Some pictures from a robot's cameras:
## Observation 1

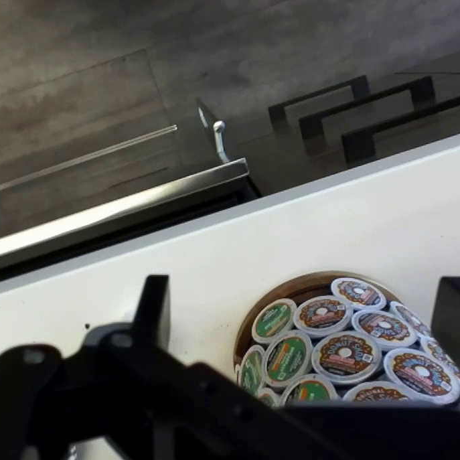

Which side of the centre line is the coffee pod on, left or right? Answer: right
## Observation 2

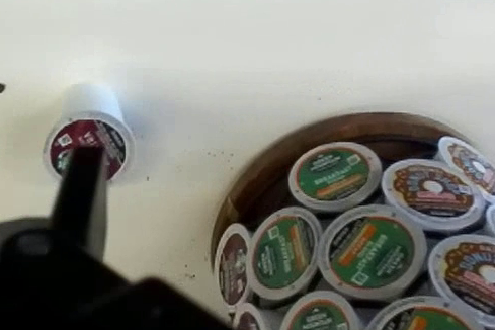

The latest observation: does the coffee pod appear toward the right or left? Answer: left
